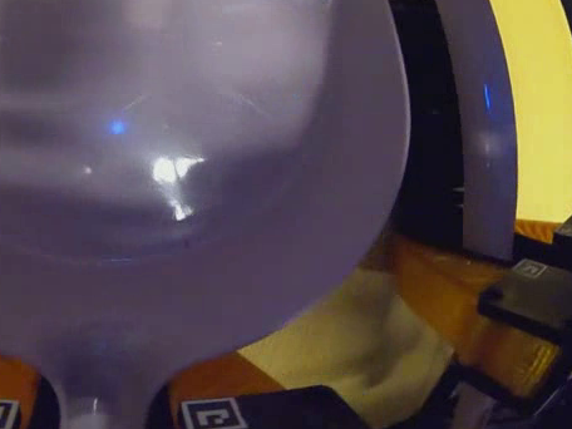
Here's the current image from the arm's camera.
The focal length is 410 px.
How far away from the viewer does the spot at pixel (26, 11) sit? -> About 10.0 centimetres
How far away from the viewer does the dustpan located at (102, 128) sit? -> About 12.4 centimetres
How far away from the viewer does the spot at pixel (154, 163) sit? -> About 13.5 centimetres
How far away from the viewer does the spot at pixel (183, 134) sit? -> About 13.7 centimetres
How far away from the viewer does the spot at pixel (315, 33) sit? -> About 14.9 centimetres
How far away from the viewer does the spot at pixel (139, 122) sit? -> About 12.9 centimetres
